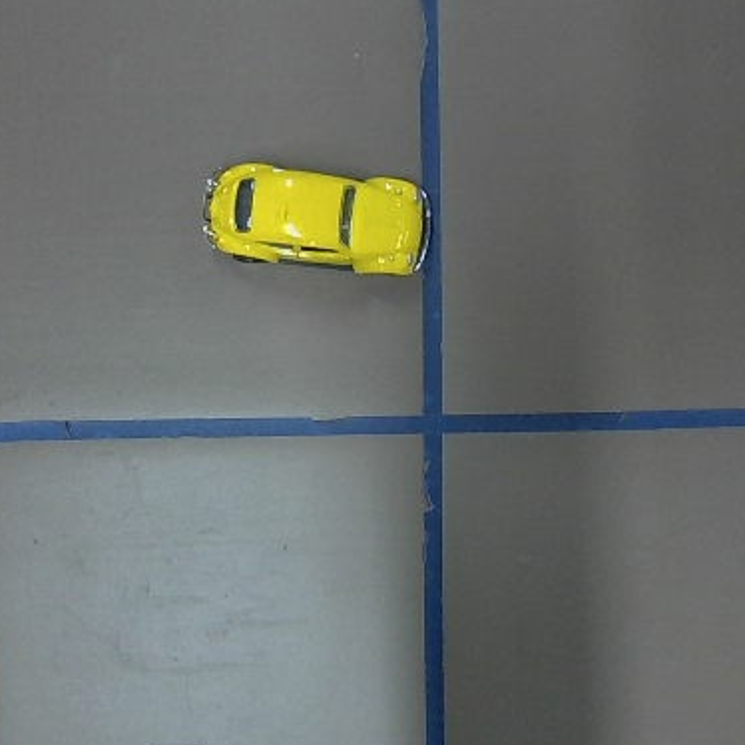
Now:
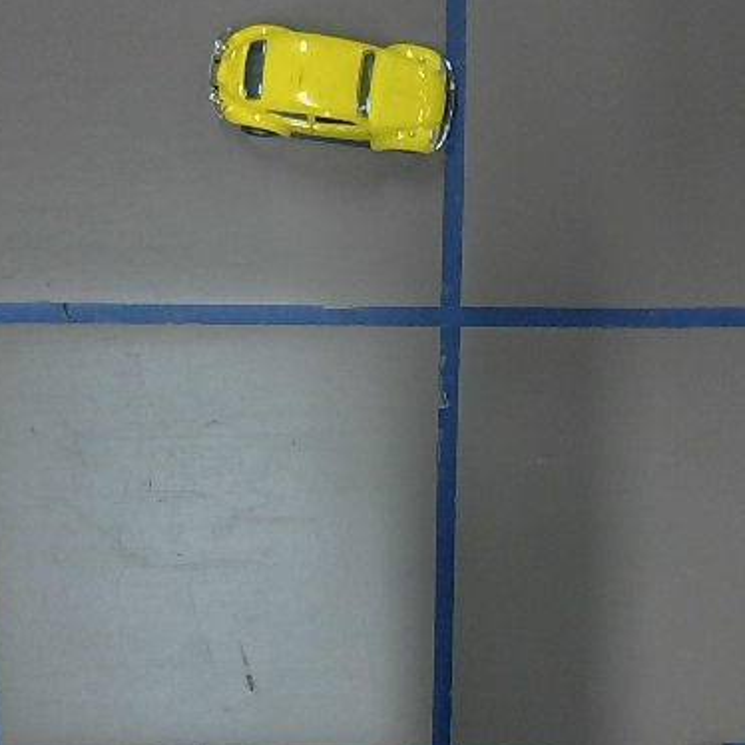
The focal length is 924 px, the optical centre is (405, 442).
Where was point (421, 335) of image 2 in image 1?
[405, 442]
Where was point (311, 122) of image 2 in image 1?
[297, 251]
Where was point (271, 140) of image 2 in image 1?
[261, 266]
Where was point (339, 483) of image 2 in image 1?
[330, 585]
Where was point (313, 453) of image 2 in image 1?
[304, 557]
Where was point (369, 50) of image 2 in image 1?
[350, 185]
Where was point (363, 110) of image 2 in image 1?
[345, 239]
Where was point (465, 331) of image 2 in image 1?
[447, 438]
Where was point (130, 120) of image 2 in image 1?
[129, 250]
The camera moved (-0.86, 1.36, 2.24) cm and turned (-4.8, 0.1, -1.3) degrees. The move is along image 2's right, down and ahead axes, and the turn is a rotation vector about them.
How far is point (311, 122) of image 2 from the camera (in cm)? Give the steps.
Same point in image 1: (297, 251)
Lens distortion: small
Without the rotation = (297, 251) rotated by (4.8, -0.1, 1.3) degrees = (298, 166)
Disparity in y = 166 - 122 = 44 px
Pixels from centre = 166 - 442 = -276 px
Depth = (focal length * move down - pixels from centre * move ahead) / disparity = (924 * 1.36 - (-276) * 2.24) / 44 = (1256.64 - (-618.24)) / 44 = 1874.88 / 44 = 42.6 cm
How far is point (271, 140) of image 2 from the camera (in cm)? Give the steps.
Same point in image 1: (261, 266)
Lens distortion: small
Without the rotation = (261, 266) rotated by (4.8, -0.1, 1.3) degrees = (261, 181)
Disparity in y = 181 - 140 = 41 px
Pixels from centre = 181 - 442 = -261 px
Depth = (focal length * move down - pixels from centre * move ahead) / disparity = (924 * 1.36 - (-261) * 2.24) / 41 = (1256.64 - (-584.64)) / 41 = 1841.28 / 41 = 44.9 cm
